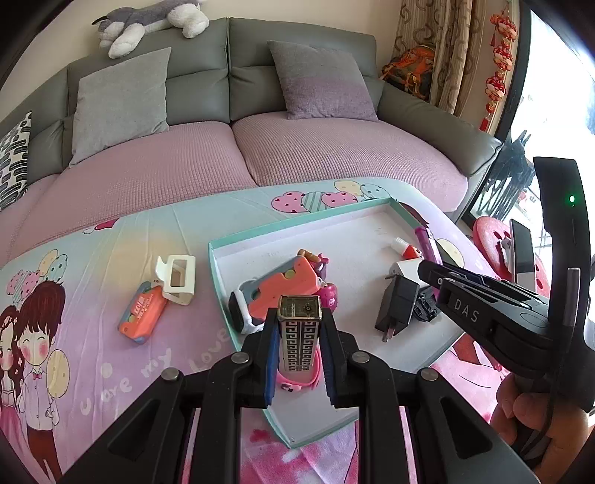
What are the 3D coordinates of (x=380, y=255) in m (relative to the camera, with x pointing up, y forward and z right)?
(0.002, 0.302, 0.116)

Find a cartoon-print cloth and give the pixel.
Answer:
(93, 283)

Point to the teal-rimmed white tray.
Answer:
(219, 283)

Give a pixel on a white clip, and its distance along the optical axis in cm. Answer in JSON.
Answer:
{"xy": [179, 279], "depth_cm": 22.8}

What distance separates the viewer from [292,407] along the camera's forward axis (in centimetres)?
17.6

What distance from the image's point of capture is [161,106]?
1.821ft

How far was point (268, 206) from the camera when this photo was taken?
0.352 metres

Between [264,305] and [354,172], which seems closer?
[264,305]

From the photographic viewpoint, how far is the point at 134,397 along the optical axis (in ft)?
0.508

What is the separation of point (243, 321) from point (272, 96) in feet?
2.855

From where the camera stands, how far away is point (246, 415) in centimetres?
16.8

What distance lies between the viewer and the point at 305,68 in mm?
640

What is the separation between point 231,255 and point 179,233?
95mm

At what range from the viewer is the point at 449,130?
27.05 inches

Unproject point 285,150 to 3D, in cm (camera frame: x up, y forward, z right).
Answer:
(25.8, 51.4, -2.7)

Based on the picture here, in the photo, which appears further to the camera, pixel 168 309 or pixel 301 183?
pixel 301 183

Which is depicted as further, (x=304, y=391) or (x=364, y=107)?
(x=364, y=107)

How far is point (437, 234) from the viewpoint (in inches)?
13.36

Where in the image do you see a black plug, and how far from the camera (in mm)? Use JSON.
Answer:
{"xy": [398, 305], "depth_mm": 208}

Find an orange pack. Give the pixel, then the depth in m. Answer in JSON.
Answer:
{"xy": [143, 311], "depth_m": 0.201}

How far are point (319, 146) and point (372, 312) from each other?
1.464ft

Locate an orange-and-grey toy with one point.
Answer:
(281, 290)

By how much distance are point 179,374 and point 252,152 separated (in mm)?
584
